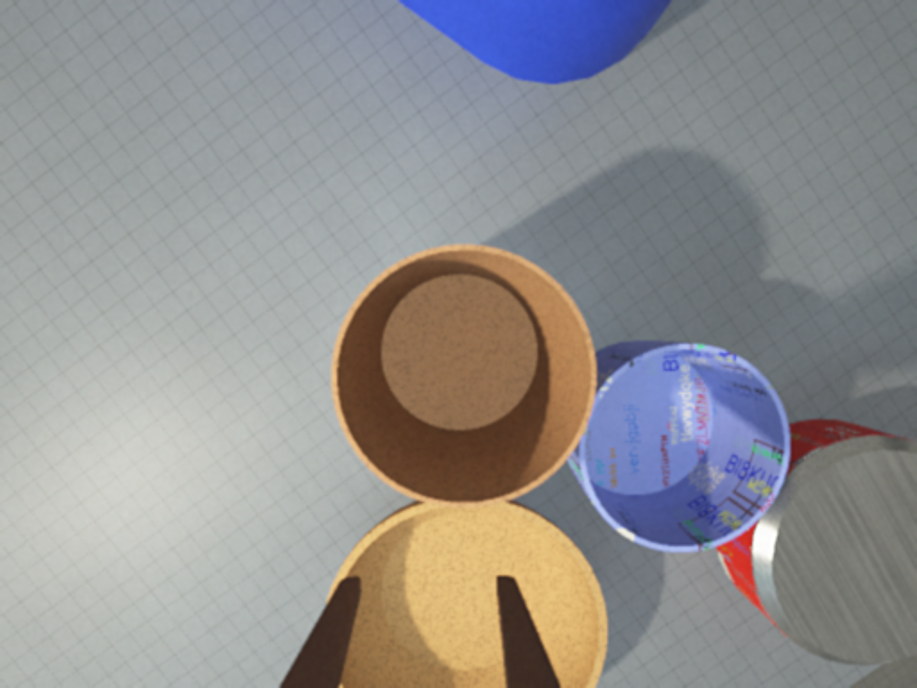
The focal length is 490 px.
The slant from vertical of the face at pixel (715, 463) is 4°.
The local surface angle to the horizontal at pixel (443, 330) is 0°.
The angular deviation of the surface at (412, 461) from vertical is 1°.
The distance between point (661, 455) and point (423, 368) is 4 inches.
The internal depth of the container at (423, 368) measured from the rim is 3 inches.
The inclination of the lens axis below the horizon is 86°.
